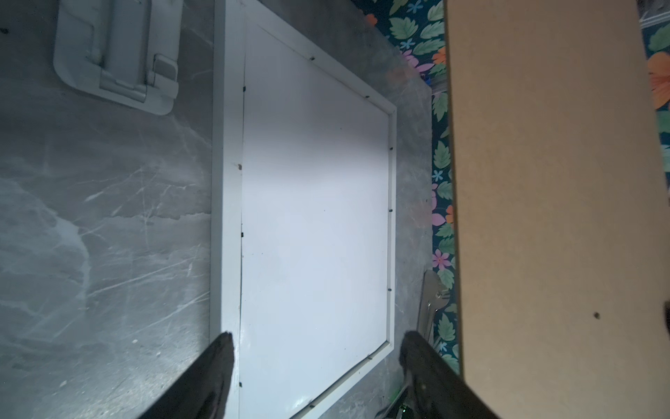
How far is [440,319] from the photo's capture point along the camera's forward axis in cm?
72.7

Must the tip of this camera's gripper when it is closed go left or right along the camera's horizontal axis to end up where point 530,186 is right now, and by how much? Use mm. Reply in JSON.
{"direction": "right", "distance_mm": 98}

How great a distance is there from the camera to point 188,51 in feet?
0.683

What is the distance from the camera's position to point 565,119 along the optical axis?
0.372ft

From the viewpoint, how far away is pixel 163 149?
0.195 metres

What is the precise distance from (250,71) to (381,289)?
36.8 cm

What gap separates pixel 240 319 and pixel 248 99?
20.1cm

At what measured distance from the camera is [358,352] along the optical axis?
1.223ft

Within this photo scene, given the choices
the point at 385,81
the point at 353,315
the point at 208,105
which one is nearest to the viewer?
the point at 208,105

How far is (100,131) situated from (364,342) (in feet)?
1.327

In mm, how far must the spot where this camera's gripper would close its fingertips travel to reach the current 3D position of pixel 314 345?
234

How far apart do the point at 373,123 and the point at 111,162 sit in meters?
0.354

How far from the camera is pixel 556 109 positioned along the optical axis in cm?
11.3

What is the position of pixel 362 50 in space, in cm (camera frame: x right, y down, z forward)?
(7.0, -26.8, 41.2)

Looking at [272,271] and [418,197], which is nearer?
[272,271]

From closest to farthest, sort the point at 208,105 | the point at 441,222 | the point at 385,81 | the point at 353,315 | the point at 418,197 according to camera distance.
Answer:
the point at 208,105
the point at 353,315
the point at 385,81
the point at 418,197
the point at 441,222

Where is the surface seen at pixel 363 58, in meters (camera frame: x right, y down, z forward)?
(0.072, -0.256, 0.414)

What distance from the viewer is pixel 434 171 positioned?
2.379ft

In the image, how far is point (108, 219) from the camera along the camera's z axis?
171 millimetres

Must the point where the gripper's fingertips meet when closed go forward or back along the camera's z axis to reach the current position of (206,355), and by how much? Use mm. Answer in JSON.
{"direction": "back", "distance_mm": 17}

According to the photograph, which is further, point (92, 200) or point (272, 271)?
point (272, 271)

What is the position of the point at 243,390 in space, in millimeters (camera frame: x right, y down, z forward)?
(-77, 164, 228)

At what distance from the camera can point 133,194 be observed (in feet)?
0.594

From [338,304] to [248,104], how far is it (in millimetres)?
263

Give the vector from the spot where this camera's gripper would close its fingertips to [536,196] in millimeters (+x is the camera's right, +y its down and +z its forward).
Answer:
(101, -58, 15)

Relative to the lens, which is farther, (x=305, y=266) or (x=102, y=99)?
(x=305, y=266)

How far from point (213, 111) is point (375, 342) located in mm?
409
